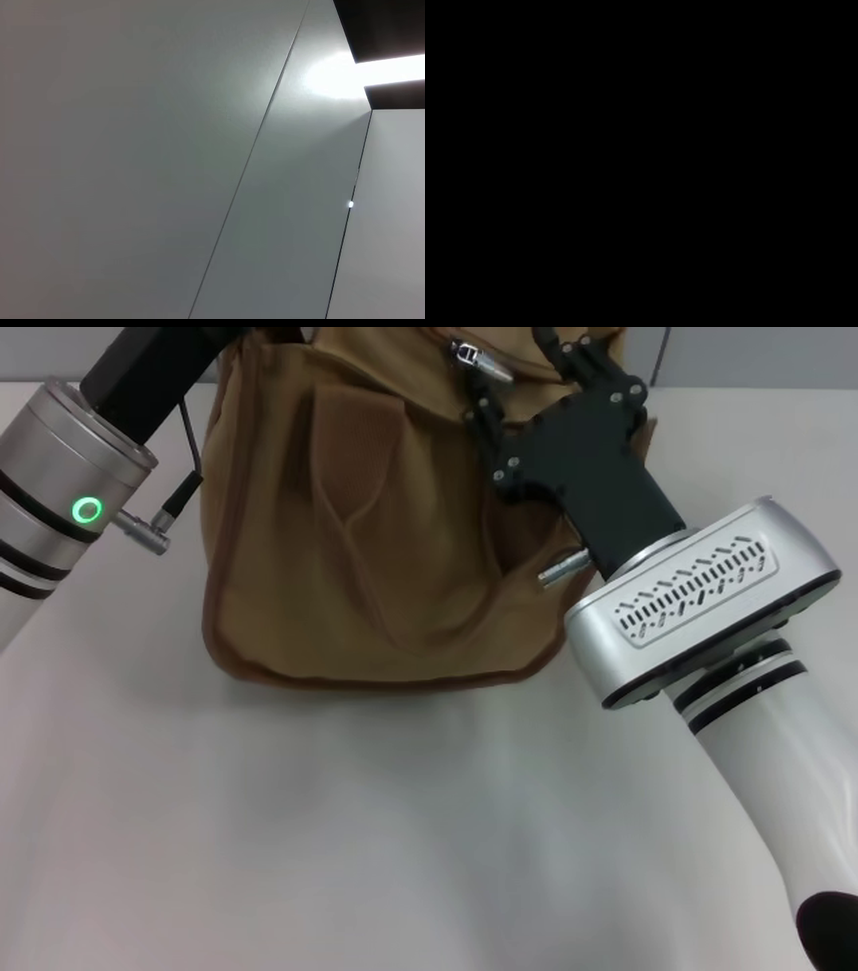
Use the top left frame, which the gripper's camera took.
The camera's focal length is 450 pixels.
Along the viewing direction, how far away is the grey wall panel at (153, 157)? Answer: About 19.9 in.
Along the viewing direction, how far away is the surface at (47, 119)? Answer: About 15.9 in.
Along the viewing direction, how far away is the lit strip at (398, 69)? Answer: About 102.5 in.
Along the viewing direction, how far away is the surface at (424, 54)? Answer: About 98.3 in.
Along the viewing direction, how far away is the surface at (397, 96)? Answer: About 110.3 in.
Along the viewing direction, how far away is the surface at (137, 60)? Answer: About 19.2 in.
